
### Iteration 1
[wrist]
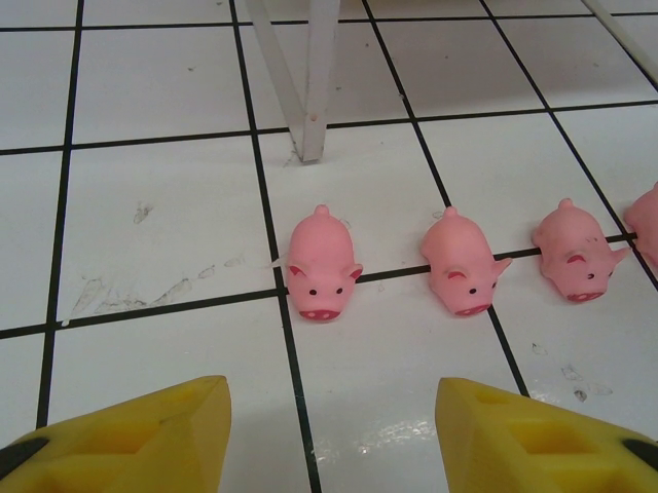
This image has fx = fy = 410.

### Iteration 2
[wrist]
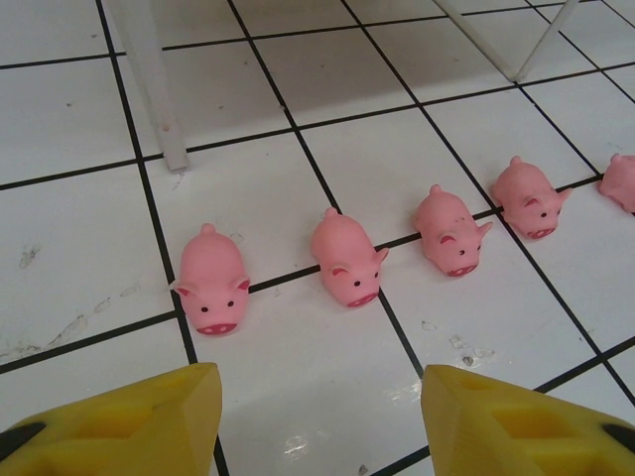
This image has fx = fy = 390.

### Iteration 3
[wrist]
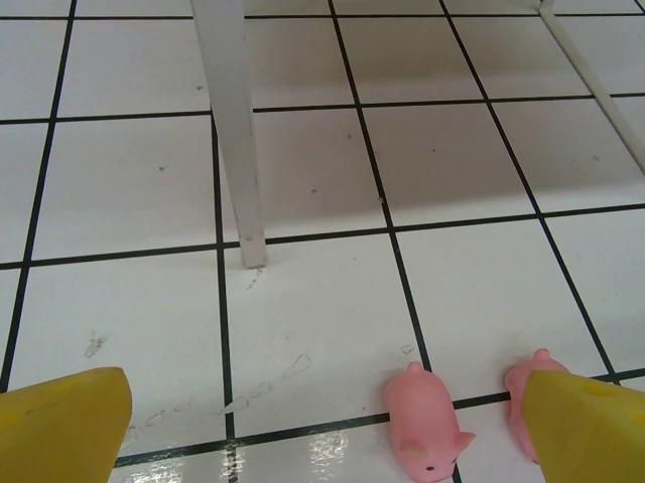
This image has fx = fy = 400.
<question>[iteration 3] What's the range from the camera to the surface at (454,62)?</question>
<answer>About 12 inches.</answer>
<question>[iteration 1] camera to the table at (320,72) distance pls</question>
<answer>About 7 inches.</answer>
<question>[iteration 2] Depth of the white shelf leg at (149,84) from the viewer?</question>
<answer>About 7 inches.</answer>
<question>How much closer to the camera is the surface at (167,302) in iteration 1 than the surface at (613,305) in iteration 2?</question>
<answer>2 inches.</answer>
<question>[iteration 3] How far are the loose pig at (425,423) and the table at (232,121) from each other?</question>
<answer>About 6 inches.</answer>
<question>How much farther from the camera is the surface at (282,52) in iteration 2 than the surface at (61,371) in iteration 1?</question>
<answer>5 inches.</answer>
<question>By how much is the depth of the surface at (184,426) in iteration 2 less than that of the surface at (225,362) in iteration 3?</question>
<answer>5 inches.</answer>
